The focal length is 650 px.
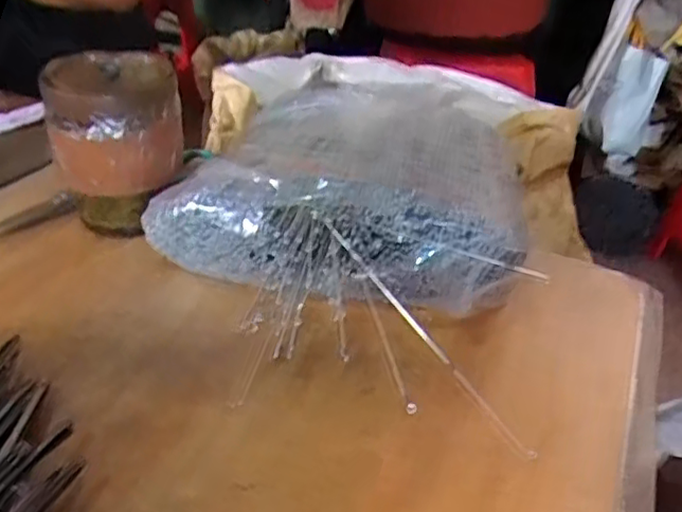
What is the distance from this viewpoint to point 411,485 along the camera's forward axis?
0.976 ft

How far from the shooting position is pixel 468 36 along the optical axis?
1.60 m

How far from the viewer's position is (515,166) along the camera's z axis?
51.7cm

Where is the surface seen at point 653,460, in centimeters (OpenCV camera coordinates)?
(26.4, 17.3, 54.9)

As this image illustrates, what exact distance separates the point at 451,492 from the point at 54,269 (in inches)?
11.59

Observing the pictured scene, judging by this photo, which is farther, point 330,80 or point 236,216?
point 330,80

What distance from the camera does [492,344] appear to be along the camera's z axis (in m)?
0.38

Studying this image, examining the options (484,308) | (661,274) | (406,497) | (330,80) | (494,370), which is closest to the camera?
(406,497)

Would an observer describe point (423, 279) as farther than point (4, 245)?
No

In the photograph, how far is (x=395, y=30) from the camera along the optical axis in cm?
186.7

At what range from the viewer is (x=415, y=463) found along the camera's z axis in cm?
30.8

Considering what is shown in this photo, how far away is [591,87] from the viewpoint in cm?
187.8

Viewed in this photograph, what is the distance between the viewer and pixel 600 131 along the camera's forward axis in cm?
196.5

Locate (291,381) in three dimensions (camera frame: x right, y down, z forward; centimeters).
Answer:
(-2.7, 6.8, 35.3)

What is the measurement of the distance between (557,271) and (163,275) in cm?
26.2

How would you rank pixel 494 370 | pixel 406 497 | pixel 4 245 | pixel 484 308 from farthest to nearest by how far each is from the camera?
pixel 4 245
pixel 484 308
pixel 494 370
pixel 406 497

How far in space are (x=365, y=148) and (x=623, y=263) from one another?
4.754 ft

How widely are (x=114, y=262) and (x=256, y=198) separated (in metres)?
0.13

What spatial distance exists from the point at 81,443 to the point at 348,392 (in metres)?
0.14

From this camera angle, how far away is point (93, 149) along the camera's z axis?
0.41 m

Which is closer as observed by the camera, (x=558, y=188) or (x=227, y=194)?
(x=227, y=194)

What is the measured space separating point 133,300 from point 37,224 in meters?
0.12

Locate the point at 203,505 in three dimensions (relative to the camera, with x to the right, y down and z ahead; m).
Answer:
(-0.060, 0.108, 0.283)
